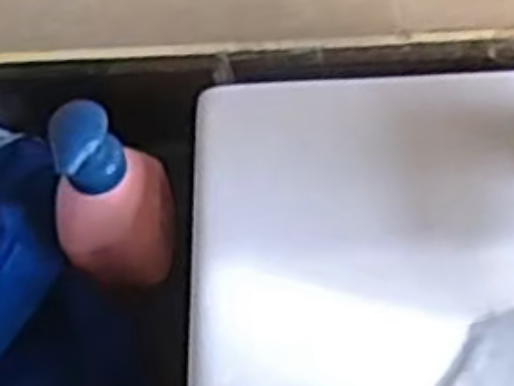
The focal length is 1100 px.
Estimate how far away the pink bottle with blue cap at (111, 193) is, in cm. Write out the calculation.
Endpoints: (98, 104), (113, 285)
Actual span ≈ 11.3 cm
Span in pixels = sqrt((113 - 98)^2 + (285 - 104)^2) = 182 px
Distance = focal length * actual span / span in pixels = 1100 * 11.3 / 182 = 68.3 cm
